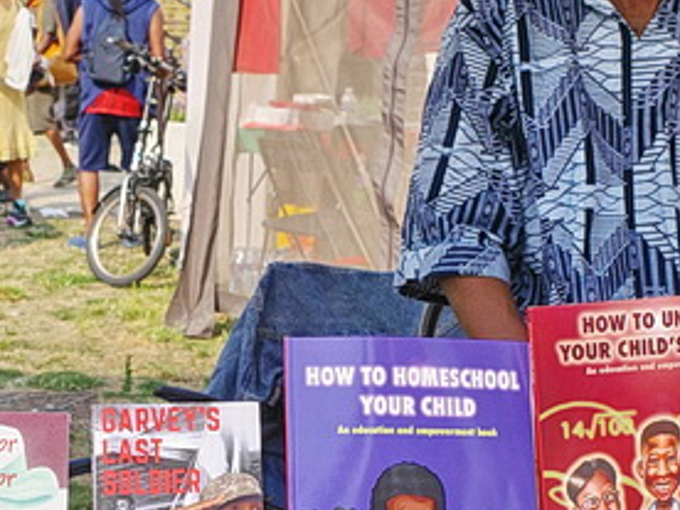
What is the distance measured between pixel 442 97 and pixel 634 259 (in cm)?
33

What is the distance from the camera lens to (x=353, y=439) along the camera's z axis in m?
1.72

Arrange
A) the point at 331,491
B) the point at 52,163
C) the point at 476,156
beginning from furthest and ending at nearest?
1. the point at 52,163
2. the point at 476,156
3. the point at 331,491

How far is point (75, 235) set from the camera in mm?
9944

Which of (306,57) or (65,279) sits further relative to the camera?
(65,279)

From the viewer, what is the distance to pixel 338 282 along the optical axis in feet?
13.8

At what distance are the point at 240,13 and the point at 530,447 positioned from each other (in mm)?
5229

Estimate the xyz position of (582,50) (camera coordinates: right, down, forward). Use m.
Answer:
(0.32, -0.27, 2.16)

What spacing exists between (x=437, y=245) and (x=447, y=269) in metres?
0.04

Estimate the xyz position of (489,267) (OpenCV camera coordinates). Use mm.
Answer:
(195, 17, 2125)

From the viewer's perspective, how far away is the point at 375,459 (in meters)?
1.72

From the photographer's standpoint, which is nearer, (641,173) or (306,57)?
(641,173)

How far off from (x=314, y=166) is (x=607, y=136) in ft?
15.7

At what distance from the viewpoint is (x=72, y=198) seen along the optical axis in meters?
11.8

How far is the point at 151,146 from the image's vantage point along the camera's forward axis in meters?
8.53

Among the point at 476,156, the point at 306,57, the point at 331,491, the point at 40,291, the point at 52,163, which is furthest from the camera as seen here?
the point at 52,163

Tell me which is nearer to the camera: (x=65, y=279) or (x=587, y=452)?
(x=587, y=452)

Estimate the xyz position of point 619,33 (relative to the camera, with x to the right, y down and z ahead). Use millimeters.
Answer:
(369, -294, 2171)

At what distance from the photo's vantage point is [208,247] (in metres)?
7.17

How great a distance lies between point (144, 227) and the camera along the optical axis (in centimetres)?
859

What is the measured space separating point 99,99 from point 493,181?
703 centimetres

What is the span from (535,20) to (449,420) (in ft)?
2.15

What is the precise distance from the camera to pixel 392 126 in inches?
260
